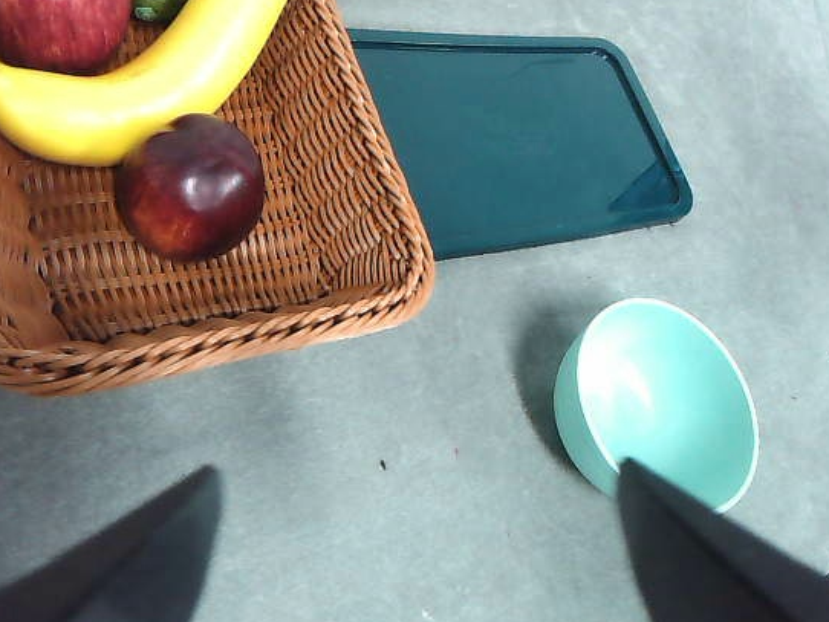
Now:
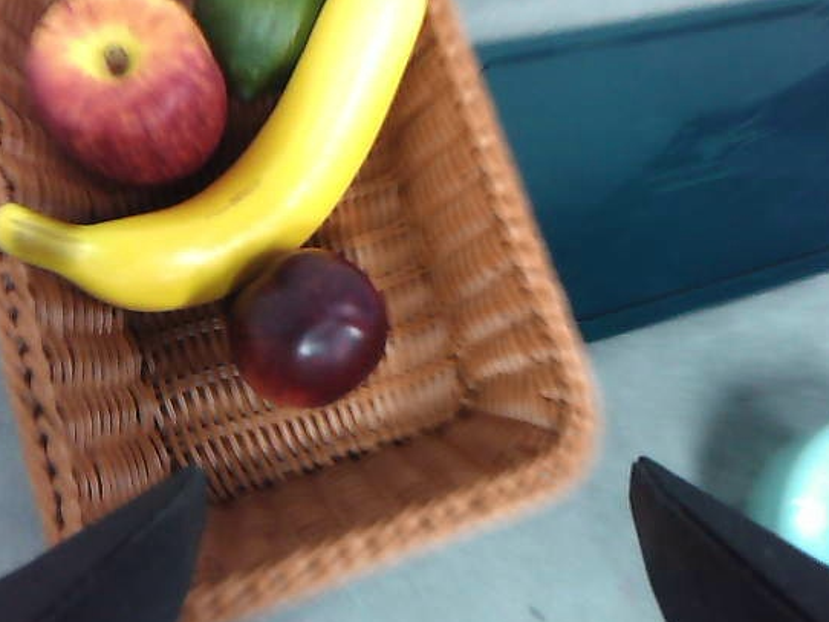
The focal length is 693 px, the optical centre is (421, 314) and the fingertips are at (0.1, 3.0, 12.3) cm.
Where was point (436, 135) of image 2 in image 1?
[307, 65]
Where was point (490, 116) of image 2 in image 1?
[352, 52]
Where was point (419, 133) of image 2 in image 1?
[293, 67]
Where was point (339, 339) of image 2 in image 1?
[224, 178]
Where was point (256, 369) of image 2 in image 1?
[148, 199]
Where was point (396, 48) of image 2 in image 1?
out of view
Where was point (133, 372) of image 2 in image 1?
[23, 221]
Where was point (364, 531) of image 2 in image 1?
[243, 328]
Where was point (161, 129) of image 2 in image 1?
out of view
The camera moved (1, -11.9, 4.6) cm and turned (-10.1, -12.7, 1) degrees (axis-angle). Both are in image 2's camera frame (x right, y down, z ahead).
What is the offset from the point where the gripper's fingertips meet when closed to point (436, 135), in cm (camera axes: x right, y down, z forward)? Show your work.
Match in image 1: (307, 65)
Lens distortion: small
Without the rotation = (307, 65) rotated by (10.1, 12.7, -1) degrees = (453, -79)
Disparity in y = -79 − 135 = -214 px
Pixels from centre = -79 − 314 = -393 px
Depth = (focal length × move down − pixels from centre × move ahead) ÷ disparity = (693 × (-11.9) − (-393) × 4.6) ÷ (-214) = (-8246.7 − (-1807.8)) ÷ (-214) = -6438.9 ÷ (-214) = 30.1 cm
Right of the camera = (x − centre x) × depth ÷ focal length = (436 − 421) × 30.1 ÷ 693 = 0.7 cm
Down from the camera = (y − centre y) × depth ÷ focal length = (135 − 314) × 30.1 ÷ 693 = -7.8 cm
Offset = (right, down, depth) − fingertips = (0.7, -7.8, 30.1) − (0.1, 3.0, 12.3) = (0.6, -10.8, 17.8) cm
Between the fingers? no
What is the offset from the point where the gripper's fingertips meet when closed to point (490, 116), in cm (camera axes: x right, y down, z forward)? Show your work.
Match in image 1: (352, 52)
Lens distortion: small
Without the rotation = (352, 52) rotated by (10.1, 12.7, -1) degrees = (501, -100)
Disparity in y = -100 − 116 = -216 px
Pixels from centre = -100 − 314 = -414 px
Depth = (focal length × move down − pixels from centre × move ahead) ÷ disparity = (693 × (-11.9) − (-414) × 4.6) ÷ (-216) = (-8246.7 − (-1904.4)) ÷ (-216) = -6342.3 ÷ (-216) = 29.4 cm
Right of the camera = (x − centre x) × depth ÷ focal length = (490 − 421) × 29.4 ÷ 693 = 2.9 cm
Down from the camera = (y − centre y) × depth ÷ focal length = (116 − 314) × 29.4 ÷ 693 = -8.4 cm
Offset = (right, down, depth) − fingertips = (2.9, -8.4, 29.4) − (0.1, 3.0, 12.3) = (2.8, -11.4, 17.1) cm
Between the fingers? no
